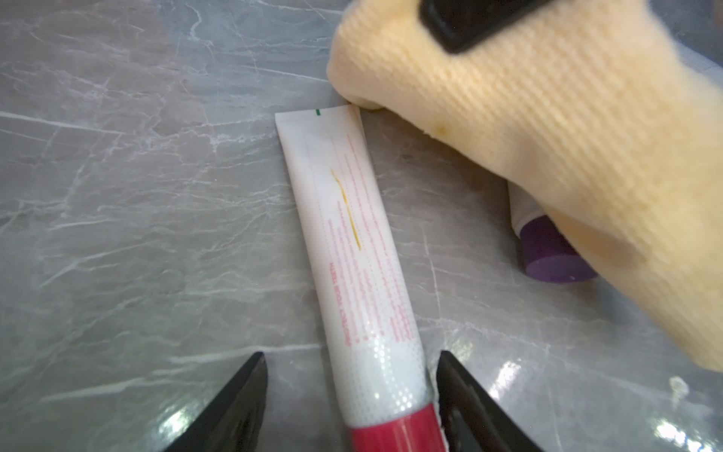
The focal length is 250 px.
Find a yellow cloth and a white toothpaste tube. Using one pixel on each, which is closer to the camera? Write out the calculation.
Yellow cloth: pixel (573, 104), depth ~ 6.3 cm
White toothpaste tube: pixel (382, 385), depth ~ 8.4 cm
Depths: 6.3 < 8.4
Closer: yellow cloth
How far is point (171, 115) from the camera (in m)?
0.143
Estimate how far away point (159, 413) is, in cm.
8.9
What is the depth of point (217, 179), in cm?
12.9
